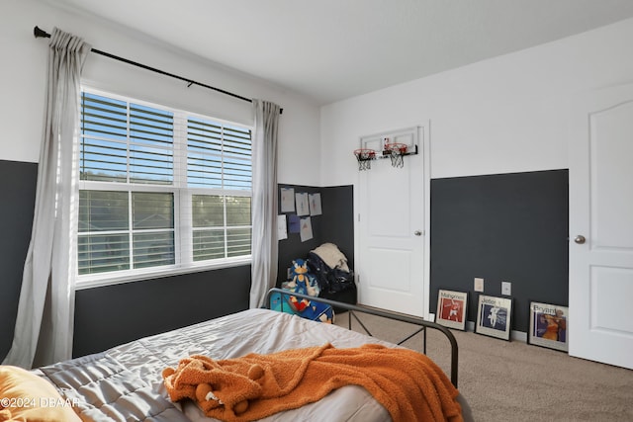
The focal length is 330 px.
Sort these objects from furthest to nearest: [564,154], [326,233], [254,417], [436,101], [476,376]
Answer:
[326,233] → [436,101] → [564,154] → [476,376] → [254,417]

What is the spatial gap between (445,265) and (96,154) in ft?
11.0

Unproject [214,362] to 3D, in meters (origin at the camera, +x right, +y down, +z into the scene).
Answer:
(-0.41, 0.60, 1.30)

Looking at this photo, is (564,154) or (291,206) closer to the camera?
(564,154)

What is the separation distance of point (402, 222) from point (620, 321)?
6.44 feet

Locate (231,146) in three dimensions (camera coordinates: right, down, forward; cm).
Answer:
(-89, -67, 342)

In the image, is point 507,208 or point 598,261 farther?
point 507,208

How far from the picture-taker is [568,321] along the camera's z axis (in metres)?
2.72

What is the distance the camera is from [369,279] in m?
4.03

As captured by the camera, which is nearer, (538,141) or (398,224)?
(538,141)

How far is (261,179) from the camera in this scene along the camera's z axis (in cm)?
351

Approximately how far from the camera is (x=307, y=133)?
4.27 meters

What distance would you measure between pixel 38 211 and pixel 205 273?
4.53ft

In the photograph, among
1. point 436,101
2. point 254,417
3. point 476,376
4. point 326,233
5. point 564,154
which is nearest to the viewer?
point 254,417

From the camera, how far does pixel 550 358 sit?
2604 millimetres

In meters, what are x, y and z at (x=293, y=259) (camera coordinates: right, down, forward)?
(-0.28, 0.59, 3.99)

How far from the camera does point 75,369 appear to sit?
1.33m

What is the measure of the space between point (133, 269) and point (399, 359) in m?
2.32

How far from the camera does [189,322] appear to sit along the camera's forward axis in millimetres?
3010

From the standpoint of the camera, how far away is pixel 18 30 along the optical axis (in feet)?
7.06

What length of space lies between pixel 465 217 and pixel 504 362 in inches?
53.5

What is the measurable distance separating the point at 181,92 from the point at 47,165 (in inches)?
49.2

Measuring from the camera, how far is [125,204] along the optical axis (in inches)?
104
